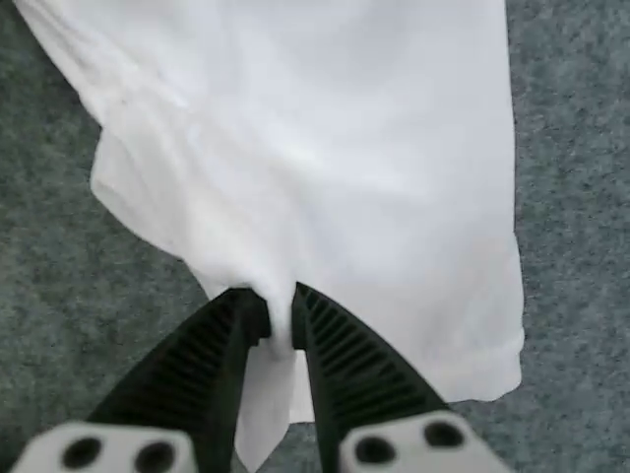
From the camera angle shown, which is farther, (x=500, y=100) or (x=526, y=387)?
(x=526, y=387)

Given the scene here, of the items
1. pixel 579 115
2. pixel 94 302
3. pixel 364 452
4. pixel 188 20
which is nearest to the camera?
pixel 364 452

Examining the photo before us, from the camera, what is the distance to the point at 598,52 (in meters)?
0.15

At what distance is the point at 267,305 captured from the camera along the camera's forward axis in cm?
12.5

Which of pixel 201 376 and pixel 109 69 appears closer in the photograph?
pixel 201 376

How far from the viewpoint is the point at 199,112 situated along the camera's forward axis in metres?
0.15

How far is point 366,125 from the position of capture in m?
0.15

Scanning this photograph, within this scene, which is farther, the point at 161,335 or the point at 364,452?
the point at 161,335

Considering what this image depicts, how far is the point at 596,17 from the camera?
0.15m

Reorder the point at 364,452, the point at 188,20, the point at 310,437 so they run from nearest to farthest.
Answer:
the point at 364,452 < the point at 188,20 < the point at 310,437

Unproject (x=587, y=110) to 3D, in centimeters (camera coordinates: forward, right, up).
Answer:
(16.1, 10.0, 4.3)

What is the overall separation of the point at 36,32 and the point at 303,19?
85mm

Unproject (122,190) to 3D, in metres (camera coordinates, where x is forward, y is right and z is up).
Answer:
(0.162, -0.068, 0.014)

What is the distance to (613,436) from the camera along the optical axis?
235mm

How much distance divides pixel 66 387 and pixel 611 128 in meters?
0.26

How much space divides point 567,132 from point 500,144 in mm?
24

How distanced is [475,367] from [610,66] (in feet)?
0.42

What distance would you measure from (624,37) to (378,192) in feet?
0.32

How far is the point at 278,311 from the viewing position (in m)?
0.13

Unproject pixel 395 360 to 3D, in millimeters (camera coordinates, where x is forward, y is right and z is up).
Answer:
(96, 18, -28)

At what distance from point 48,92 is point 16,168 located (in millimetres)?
33

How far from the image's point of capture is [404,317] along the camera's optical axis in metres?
0.18

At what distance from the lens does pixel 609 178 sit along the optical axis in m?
0.17
